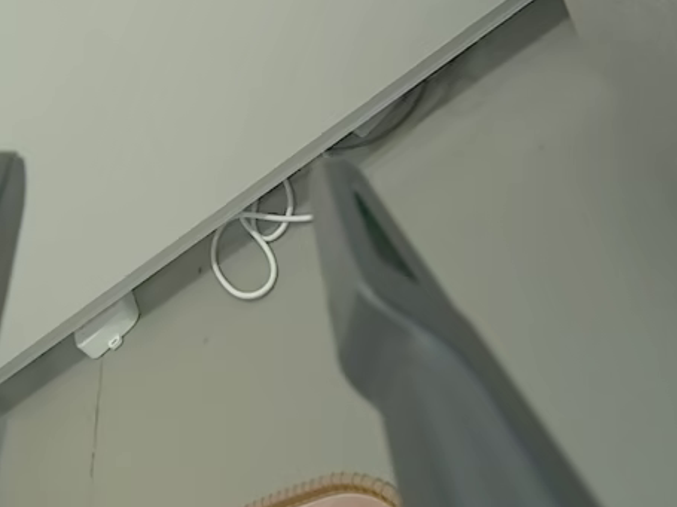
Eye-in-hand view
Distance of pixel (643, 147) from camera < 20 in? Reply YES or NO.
NO

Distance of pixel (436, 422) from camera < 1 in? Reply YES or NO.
NO

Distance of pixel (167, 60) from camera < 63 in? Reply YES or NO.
YES

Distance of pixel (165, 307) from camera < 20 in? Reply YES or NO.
NO

